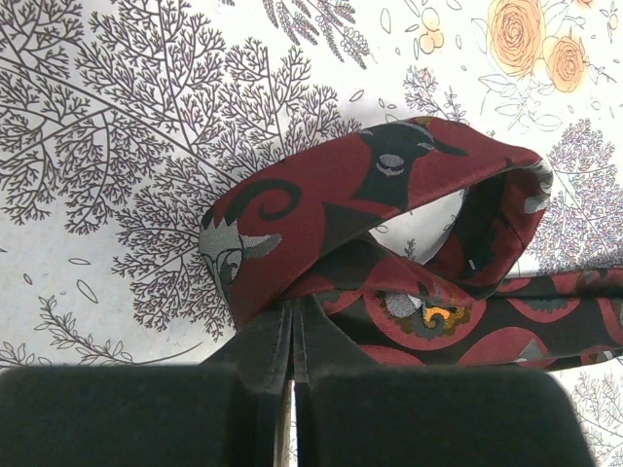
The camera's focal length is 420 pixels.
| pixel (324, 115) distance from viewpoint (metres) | 0.156 |
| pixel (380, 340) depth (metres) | 0.169 |
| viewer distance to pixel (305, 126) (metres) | 0.153 |
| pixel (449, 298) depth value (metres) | 0.167 |
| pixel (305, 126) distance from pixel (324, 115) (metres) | 0.009 |
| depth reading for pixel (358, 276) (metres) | 0.134 |
